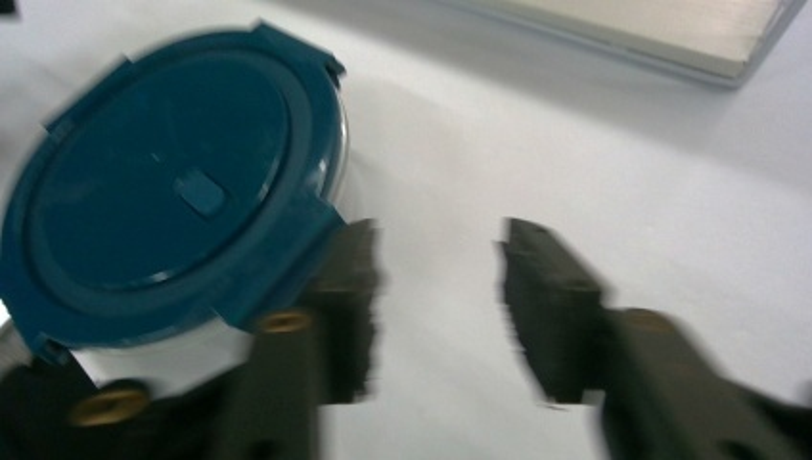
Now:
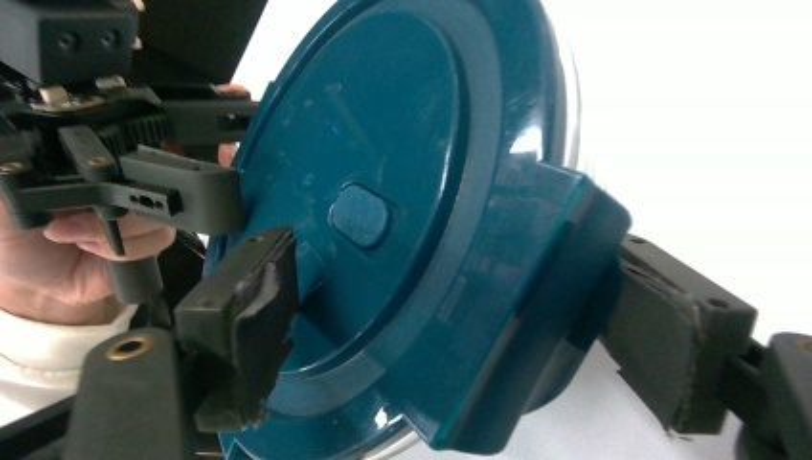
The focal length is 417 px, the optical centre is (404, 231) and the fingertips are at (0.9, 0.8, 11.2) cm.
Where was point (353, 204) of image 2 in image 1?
[197, 186]
